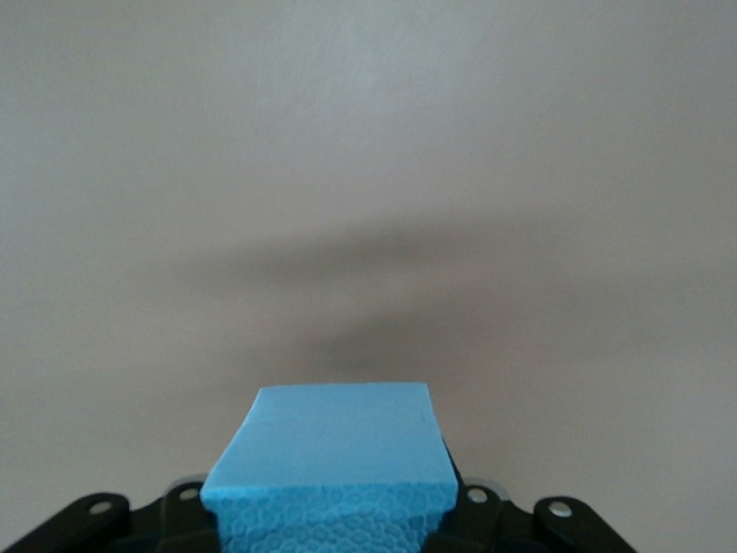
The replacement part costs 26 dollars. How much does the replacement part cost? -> 26 dollars.
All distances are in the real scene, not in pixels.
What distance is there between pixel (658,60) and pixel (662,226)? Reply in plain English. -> ~10.2 centimeters
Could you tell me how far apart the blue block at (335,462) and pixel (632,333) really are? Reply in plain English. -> About 28.1 centimeters apart.
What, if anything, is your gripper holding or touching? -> A blue foam-like block.
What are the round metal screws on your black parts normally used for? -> Fastening parts together.
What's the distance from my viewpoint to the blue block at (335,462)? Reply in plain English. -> The camera is 11.8 centimeters from the blue block at (335,462).
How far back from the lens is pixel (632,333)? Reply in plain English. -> Close to 31.8 centimeters.
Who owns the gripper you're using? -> I can't tell from the photo.
